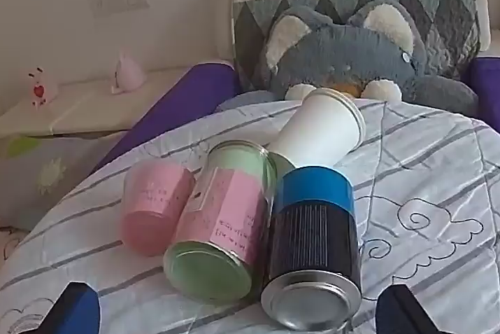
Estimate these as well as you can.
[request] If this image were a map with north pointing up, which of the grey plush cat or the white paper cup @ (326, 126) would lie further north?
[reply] The grey plush cat.
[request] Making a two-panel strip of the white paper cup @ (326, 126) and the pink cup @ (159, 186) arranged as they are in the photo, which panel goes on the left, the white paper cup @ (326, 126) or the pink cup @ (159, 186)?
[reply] The pink cup.
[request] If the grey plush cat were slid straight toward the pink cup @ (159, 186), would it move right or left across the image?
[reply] Left.
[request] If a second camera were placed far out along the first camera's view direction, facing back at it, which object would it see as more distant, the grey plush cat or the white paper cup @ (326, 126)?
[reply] The white paper cup.
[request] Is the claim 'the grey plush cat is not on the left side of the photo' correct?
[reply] Yes.
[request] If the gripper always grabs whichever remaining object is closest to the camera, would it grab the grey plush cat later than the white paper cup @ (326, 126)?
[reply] Yes.
